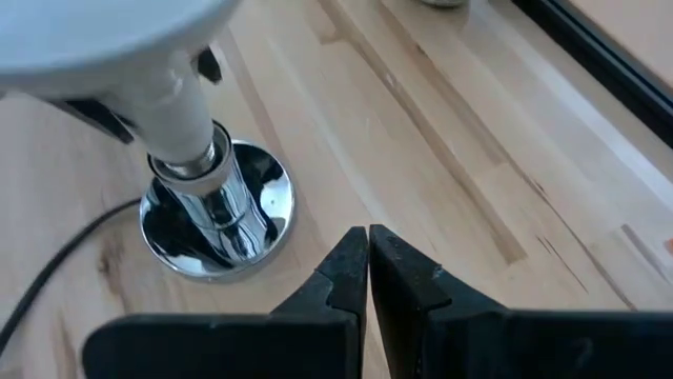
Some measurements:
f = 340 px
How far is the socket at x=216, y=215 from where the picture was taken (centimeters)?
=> 21.0 centimeters
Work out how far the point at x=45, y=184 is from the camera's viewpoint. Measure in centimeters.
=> 24.1 centimeters
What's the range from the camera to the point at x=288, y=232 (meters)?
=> 0.235 meters
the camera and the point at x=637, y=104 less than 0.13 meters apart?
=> No
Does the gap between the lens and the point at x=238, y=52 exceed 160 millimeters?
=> Yes
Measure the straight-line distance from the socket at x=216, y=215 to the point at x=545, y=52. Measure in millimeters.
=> 347 millimeters
